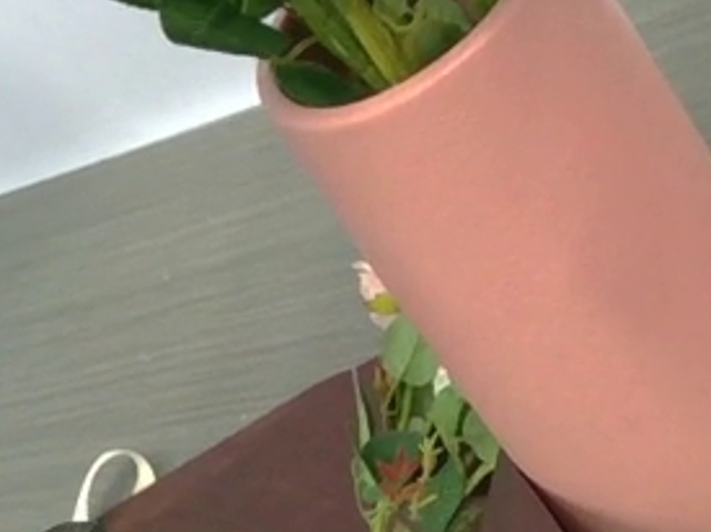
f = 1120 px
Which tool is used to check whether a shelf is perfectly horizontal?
A spirit level
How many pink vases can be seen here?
There is one pink vase.
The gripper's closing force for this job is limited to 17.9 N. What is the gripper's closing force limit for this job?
The closing force is limited to 17.9 N.
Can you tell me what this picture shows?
A tilted view of a pink vase holding green stems and leaves, with more greenery and a pale flower beside it, a dark maroon surface, and a grey wood-grain surface behind.
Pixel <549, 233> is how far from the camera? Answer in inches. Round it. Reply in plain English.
Roughly 11 inches from the viewpoint.
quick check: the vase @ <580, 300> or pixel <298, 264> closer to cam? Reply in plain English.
the vase @ <580, 300>
